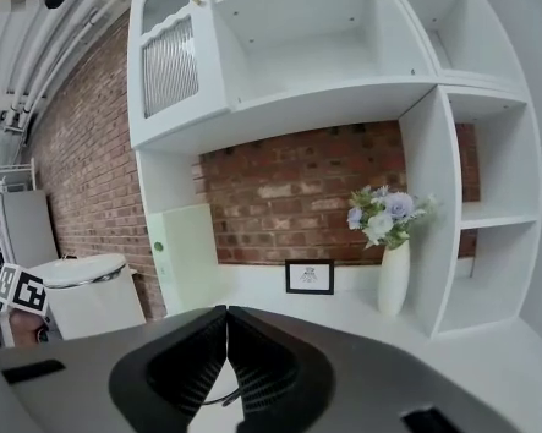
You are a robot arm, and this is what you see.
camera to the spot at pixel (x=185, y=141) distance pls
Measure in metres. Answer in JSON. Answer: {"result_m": 0.464}
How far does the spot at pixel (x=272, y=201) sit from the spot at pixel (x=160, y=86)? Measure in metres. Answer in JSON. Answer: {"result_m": 0.512}
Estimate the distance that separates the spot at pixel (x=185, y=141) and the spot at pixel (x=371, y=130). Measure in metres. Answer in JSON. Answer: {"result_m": 0.593}
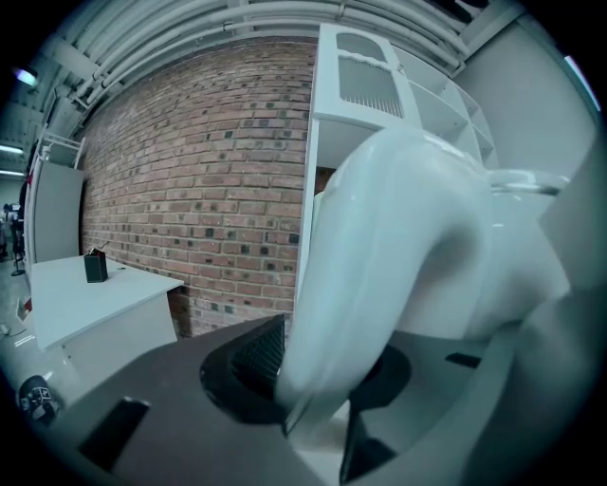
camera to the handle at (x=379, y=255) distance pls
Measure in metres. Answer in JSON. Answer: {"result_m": 0.047}
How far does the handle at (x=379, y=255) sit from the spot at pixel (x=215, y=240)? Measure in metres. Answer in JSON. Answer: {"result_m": 0.700}
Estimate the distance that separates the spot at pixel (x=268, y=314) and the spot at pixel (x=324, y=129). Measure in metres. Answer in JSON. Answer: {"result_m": 0.751}
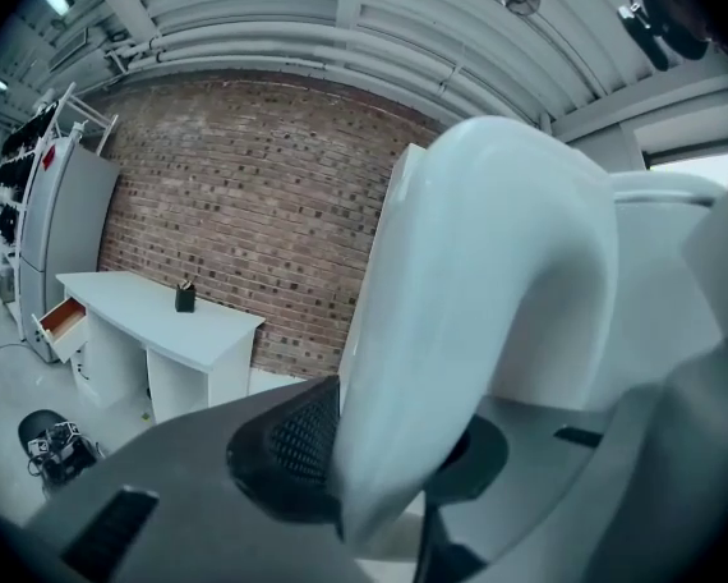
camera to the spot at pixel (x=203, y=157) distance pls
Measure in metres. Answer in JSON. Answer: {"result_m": 0.967}
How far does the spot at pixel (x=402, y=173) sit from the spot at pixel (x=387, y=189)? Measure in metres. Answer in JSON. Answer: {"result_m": 0.324}
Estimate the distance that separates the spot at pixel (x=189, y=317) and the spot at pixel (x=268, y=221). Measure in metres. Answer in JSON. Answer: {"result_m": 0.731}
